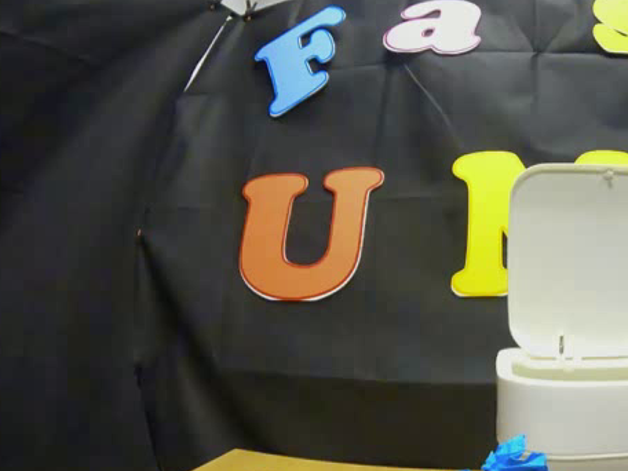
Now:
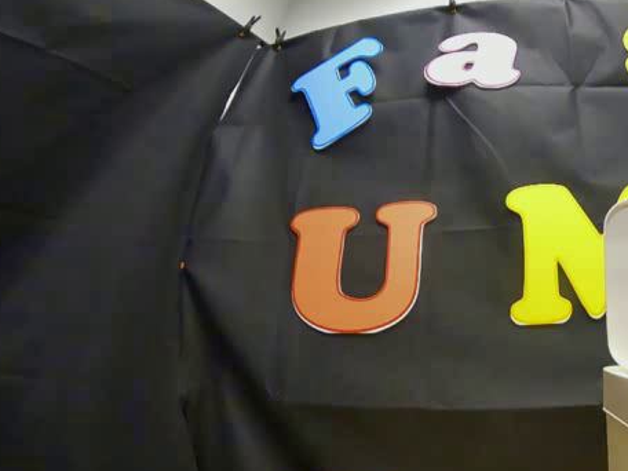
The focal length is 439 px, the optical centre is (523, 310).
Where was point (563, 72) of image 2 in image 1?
[527, 38]
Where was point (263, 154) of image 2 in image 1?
[223, 122]
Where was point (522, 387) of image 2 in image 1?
[458, 361]
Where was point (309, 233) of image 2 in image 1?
[258, 200]
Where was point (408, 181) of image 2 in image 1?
[358, 147]
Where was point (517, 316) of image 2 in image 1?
[457, 286]
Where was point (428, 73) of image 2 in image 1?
[387, 40]
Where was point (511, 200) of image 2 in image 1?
[458, 167]
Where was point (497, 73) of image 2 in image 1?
[457, 39]
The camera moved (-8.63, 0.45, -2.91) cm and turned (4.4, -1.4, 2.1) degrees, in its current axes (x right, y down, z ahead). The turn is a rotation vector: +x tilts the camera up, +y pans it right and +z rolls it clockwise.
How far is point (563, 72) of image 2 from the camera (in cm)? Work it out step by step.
Same point in image 1: (527, 38)
Lens distortion: too large to triangulate
Estimated depth ≈ 85.3 cm
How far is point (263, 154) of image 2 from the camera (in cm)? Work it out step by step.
Same point in image 1: (223, 122)
Lens distortion: too large to triangulate
Estimated depth ≈ 79.2 cm
